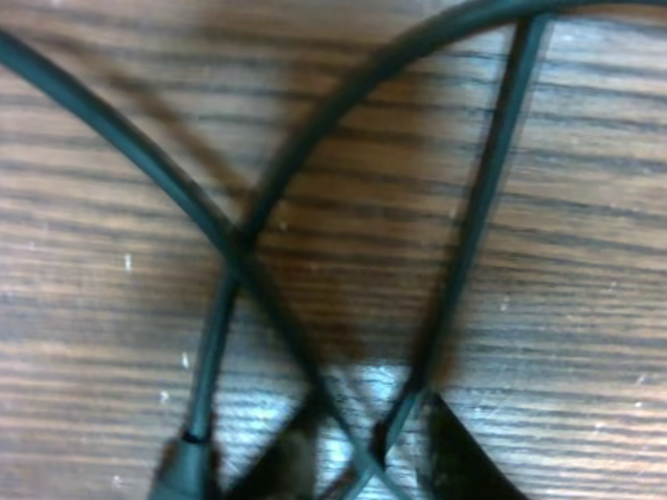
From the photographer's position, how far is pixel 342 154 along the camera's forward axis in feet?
0.26

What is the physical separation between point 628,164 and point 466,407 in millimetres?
58

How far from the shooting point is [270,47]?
2.88 inches

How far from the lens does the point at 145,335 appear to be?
0.09m

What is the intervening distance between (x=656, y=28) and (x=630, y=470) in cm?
9.3

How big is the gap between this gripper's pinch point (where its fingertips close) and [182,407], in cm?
4.1

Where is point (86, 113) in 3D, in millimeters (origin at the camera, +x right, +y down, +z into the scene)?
(-41, -23, 79)

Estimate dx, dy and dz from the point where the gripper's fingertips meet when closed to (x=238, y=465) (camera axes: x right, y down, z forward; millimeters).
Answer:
(-30, 15, 10)

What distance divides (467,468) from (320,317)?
40mm

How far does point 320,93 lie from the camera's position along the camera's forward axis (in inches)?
2.95

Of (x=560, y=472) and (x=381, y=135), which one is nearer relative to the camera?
(x=381, y=135)

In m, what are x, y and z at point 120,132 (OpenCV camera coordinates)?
(-0.036, -0.020, 0.080)

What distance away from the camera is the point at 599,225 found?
0.08 m

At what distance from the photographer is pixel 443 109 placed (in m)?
0.07

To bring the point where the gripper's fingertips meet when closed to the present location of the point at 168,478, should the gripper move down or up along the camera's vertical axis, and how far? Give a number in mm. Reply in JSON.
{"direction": "down", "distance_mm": 18}

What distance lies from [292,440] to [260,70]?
59mm

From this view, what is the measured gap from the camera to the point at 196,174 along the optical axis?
0.267 ft

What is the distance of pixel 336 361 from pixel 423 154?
1.76 inches

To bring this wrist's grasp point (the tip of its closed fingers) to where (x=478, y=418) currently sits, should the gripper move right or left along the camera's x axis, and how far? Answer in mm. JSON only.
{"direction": "right", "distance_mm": 23}

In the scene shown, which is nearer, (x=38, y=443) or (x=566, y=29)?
(x=566, y=29)

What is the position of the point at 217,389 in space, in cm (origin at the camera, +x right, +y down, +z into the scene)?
(-2.4, 2.9, 9.7)

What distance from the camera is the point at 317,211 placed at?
0.08 metres

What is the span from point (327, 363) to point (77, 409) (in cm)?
5.5

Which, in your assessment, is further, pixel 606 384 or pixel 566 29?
pixel 606 384

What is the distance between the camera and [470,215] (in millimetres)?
80
